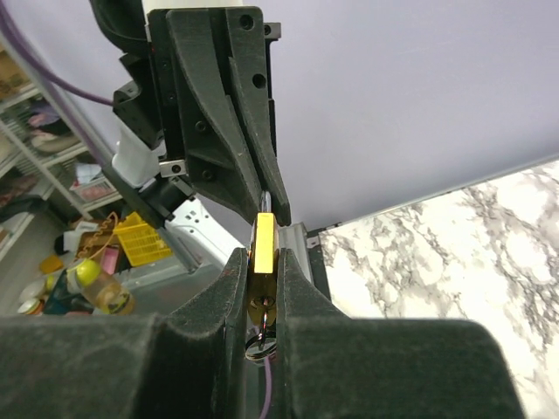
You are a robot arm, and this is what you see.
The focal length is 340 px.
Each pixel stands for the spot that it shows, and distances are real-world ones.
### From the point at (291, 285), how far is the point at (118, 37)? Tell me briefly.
~0.236 m

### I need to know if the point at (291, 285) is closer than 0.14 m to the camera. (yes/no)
Yes

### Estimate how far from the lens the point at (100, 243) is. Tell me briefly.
Close to 2.083 m.

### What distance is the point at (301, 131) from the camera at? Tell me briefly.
Estimated at 0.703 m.

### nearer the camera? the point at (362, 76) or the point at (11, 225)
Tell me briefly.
The point at (362, 76), it seems.

